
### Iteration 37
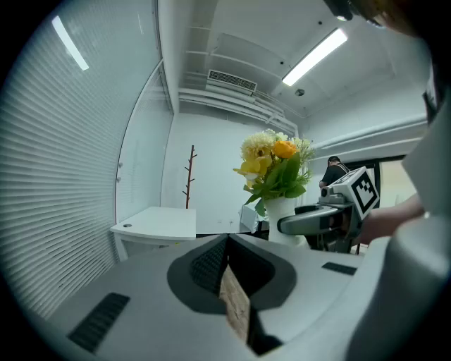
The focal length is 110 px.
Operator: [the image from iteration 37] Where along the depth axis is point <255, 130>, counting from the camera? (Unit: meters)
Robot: around 2.7 metres
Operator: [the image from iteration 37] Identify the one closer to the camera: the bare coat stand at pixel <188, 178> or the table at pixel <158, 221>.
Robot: the table

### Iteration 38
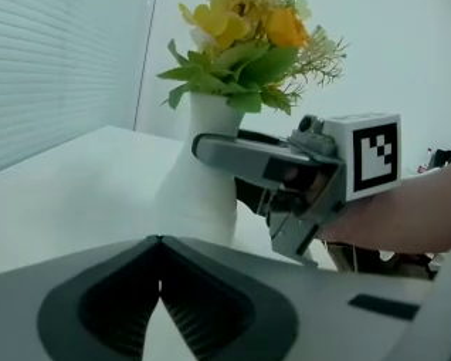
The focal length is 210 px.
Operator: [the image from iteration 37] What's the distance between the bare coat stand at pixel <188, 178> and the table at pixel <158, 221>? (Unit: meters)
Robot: around 1.0 metres
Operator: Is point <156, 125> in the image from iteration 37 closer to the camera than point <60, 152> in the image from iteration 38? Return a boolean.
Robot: false
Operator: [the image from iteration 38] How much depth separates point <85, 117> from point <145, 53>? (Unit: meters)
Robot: around 0.4 metres
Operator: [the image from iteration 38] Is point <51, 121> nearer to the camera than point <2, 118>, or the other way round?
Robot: point <2, 118>
